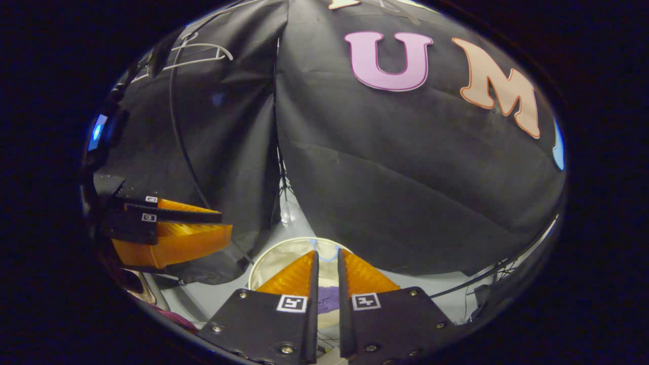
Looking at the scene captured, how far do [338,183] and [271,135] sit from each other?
0.39m

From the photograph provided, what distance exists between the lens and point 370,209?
1.958 feet

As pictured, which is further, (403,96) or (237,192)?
(237,192)

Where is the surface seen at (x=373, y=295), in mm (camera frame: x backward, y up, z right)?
(-62, -63, 24)

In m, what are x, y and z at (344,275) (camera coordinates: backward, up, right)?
(-0.093, -0.067, 0.012)

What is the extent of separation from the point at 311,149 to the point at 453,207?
0.58 m

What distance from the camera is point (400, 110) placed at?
391 millimetres

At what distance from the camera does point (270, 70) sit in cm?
49.5

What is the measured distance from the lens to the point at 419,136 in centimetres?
39.7

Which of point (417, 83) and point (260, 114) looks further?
point (260, 114)

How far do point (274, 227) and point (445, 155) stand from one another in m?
0.94

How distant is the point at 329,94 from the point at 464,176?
537mm

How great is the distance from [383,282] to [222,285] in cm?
104.6

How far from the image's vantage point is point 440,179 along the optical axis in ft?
1.34

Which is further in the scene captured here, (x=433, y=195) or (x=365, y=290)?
(x=433, y=195)

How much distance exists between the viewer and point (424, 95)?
327 mm

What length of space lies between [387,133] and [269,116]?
49.2 cm

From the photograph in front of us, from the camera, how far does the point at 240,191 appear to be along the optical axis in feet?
2.08

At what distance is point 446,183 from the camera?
402mm

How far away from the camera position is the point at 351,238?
2.383ft

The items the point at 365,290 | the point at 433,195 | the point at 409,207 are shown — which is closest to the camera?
the point at 365,290

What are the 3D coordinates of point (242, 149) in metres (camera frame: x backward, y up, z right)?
(-0.577, 0.172, -0.338)

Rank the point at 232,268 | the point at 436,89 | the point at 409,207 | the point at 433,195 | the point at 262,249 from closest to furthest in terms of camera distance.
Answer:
the point at 436,89, the point at 433,195, the point at 409,207, the point at 232,268, the point at 262,249
